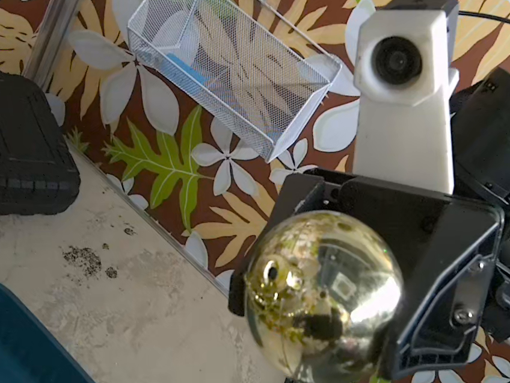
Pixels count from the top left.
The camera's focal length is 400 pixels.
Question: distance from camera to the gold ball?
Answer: I'd estimate 0.121 m.

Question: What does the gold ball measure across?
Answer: Close to 0.048 m.

